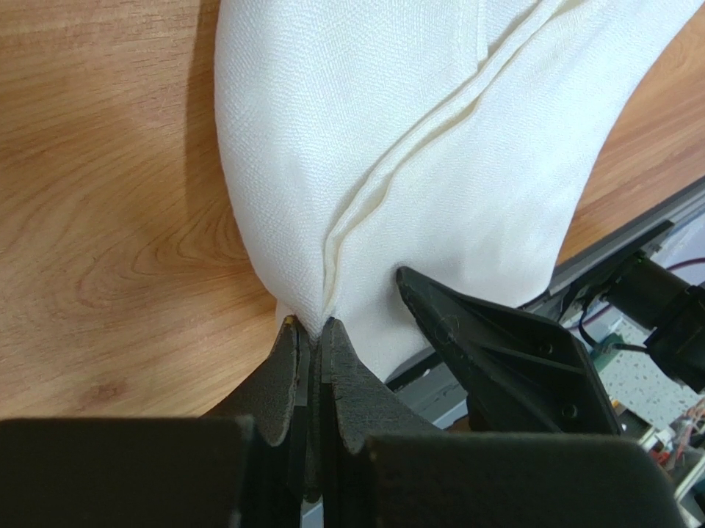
Depth-wise, of pixel <642, 41> and pixel <44, 182>, the nearer is pixel <44, 182>.
Depth-wise, of pixel <64, 58> and pixel <330, 78>, the nearer is pixel <64, 58>.
Depth-wise, of pixel <463, 309> and pixel <434, 398>, the nearer is pixel <463, 309>.
Pixel <11, 342> lies at roughly 122 mm from the camera.
Measured point to point, pixel <330, 78> and pixel <44, 182> are 78 mm apart.
